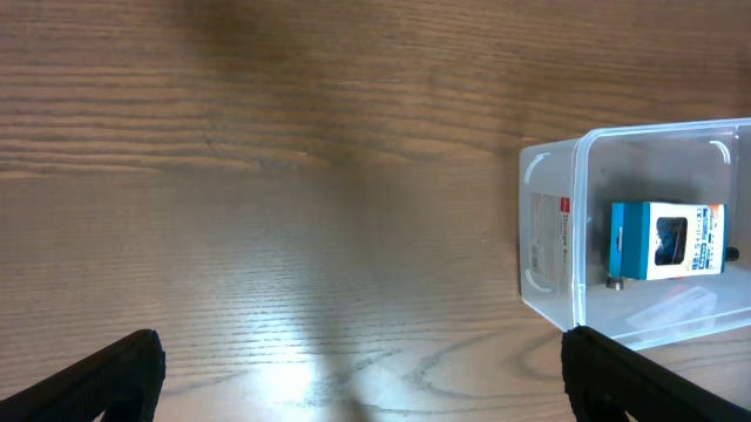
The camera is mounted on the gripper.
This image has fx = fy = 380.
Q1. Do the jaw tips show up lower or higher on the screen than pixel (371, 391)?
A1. The jaw tips are higher in the image.

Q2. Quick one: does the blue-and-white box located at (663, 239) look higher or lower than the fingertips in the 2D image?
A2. The blue-and-white box located at (663, 239) is higher in the 2D image.

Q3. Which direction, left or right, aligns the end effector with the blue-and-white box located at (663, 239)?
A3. Hmm, right.

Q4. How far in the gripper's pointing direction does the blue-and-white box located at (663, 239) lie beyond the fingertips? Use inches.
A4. 9.9 inches.

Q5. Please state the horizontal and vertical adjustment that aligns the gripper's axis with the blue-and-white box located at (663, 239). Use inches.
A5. You'd move 11.1 inches to the right and 4.6 inches down.

